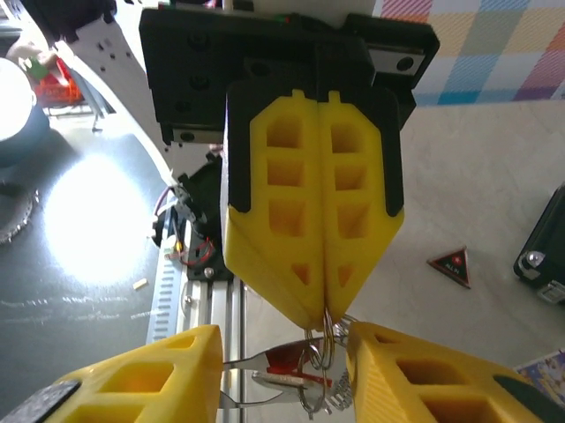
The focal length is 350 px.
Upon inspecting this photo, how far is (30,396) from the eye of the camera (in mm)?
444

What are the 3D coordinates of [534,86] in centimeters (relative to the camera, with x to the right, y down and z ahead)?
(57.1, -28.1, 76.6)

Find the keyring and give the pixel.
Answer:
(327,337)

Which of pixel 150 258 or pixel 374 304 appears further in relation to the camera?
pixel 150 258

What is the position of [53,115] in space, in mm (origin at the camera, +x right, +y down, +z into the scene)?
(-486, -212, 743)

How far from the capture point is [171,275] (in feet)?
1.75

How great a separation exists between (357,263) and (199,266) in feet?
1.51

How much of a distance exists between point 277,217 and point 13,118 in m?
0.66

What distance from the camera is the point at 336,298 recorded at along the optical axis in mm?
92

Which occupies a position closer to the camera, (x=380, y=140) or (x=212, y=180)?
(x=380, y=140)

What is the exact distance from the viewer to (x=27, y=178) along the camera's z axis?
64.5 cm

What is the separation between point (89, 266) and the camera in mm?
544

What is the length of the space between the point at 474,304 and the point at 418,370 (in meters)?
0.50

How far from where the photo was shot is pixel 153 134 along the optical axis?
41.7cm

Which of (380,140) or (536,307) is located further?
(536,307)

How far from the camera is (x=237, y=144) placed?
91mm

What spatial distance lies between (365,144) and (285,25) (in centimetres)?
4.5

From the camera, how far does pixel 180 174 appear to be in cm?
43.9
